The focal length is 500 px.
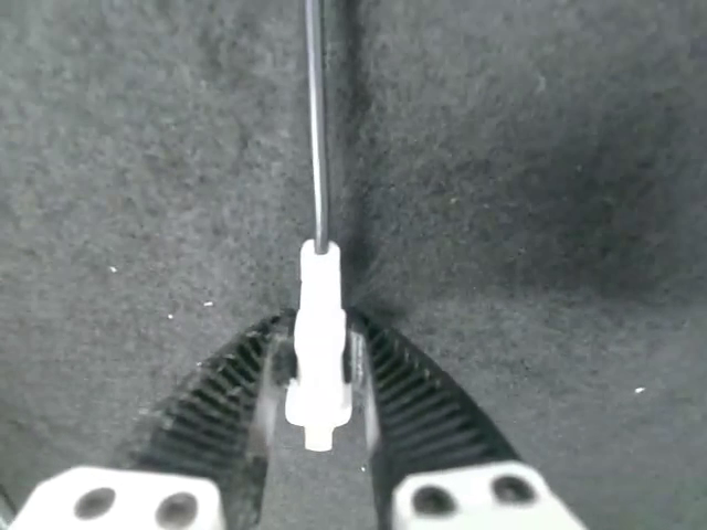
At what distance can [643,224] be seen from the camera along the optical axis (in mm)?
108

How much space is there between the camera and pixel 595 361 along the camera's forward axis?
133 millimetres

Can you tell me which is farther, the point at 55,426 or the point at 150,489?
the point at 55,426

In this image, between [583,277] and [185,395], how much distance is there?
0.301 ft

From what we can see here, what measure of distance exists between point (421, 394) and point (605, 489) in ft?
0.371

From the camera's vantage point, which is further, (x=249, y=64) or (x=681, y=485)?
(x=681, y=485)

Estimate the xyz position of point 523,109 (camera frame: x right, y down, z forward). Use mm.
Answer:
(33, -28, 96)

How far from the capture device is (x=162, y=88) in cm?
9.8

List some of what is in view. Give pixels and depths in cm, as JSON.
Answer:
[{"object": "slim white plug", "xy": [317, 287], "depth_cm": 11.2}]

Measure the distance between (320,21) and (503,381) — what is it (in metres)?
0.104

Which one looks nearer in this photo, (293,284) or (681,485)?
(293,284)

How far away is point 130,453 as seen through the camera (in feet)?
0.274

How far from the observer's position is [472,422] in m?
0.091

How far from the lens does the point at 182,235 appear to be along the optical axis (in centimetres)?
11.8

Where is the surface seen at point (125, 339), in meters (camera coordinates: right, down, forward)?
(-0.062, 0.023, 0.140)

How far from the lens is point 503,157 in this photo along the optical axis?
10.2 centimetres

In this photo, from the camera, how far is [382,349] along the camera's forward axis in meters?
0.111
